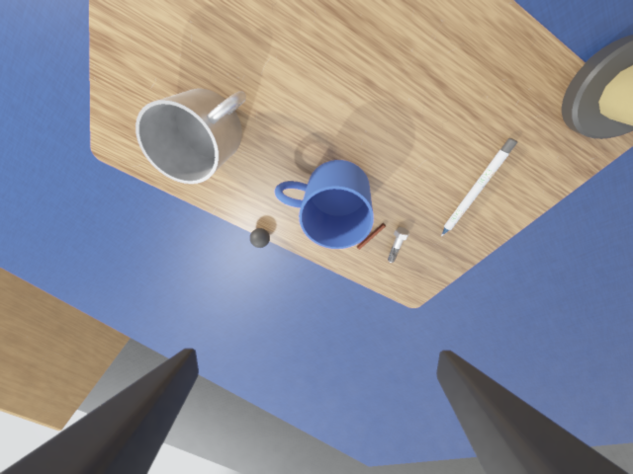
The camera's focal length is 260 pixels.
What distance separates the ball seen at (259, 238) from the camera, in m?
Answer:
0.397
What distance separates the bolt seen at (397, 243) from the camera, in m?
Answer:
0.392
What distance separates the mug seen at (332, 207) from the camera, in m?
Answer:
0.380
What distance separates the pen seen at (480, 184) from the camera, in m?
Answer:
0.331
What distance separates point (45, 380) from the camera, in m?
Answer:
1.379
What distance separates point (376, 182) from the camera, in m?
Answer:
0.354
Find which of point (370, 460) and point (172, 92) lies farther from the camera.
Answer:
point (370, 460)
how far away is point (57, 39) from the camera in this shot
Answer in m.
Answer:
0.294
